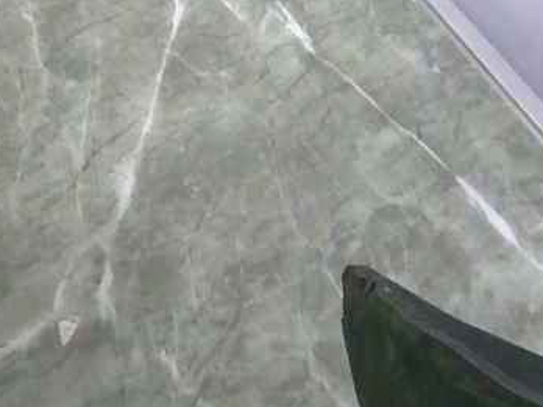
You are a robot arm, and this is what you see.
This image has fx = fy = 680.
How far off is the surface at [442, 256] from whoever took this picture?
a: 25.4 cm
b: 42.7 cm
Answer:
a
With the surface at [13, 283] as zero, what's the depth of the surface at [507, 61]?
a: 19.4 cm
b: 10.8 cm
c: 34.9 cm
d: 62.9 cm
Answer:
b
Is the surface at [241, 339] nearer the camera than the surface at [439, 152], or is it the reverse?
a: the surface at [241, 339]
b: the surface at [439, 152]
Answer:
a
